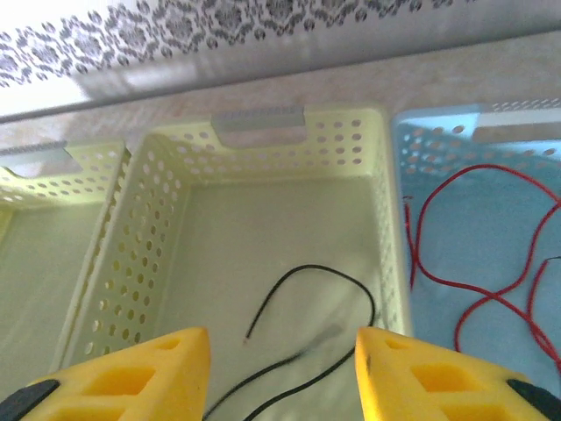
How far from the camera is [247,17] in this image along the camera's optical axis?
39.1 cm

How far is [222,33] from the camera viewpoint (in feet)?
1.334

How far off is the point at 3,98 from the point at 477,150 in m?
0.599

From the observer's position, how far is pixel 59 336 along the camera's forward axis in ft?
1.026

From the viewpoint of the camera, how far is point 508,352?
0.793 ft

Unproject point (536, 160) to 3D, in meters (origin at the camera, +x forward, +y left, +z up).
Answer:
(0.277, -0.207, 0.044)

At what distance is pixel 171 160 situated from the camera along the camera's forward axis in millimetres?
330

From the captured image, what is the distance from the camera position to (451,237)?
28.8 centimetres

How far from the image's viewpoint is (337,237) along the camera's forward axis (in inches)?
12.05

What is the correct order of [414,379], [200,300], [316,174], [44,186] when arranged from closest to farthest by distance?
[414,379] → [200,300] → [316,174] → [44,186]

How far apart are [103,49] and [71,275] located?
0.908ft

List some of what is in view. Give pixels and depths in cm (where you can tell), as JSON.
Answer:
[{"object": "blue basket", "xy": [438, 123], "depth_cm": 25.6}, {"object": "red cable", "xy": [489, 167]}, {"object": "loose black cable", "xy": [325, 268]}]

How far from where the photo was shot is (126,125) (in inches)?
17.24

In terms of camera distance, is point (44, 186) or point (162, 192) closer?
point (162, 192)

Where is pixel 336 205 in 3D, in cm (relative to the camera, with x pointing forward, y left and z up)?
(32.1, -5.1, 0.8)

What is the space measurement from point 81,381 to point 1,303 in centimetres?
37.4

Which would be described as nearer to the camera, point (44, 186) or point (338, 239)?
point (338, 239)

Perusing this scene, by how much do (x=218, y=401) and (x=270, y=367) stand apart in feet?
0.152
